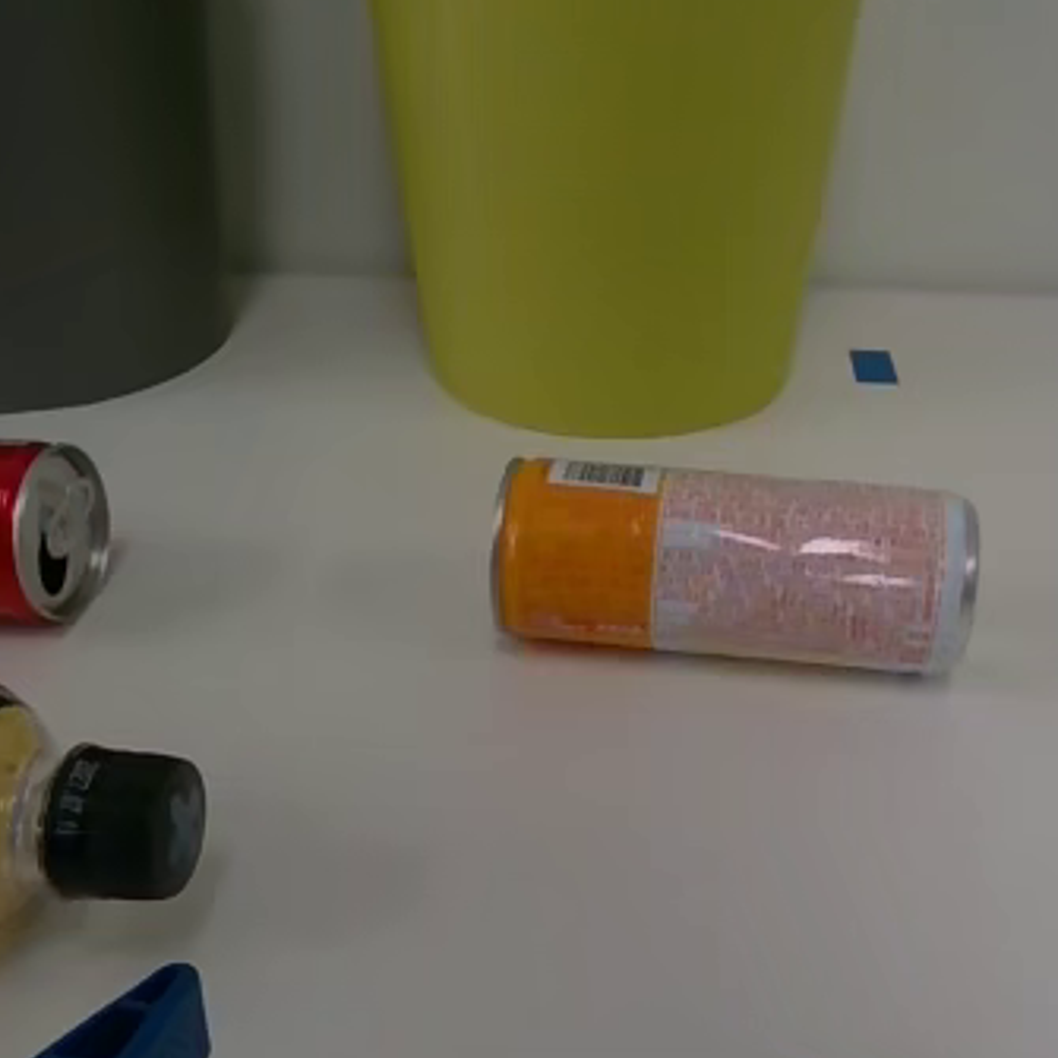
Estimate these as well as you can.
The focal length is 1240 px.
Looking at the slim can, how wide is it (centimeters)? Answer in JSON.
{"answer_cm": 5.3}
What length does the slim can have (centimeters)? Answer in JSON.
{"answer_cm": 13.1}
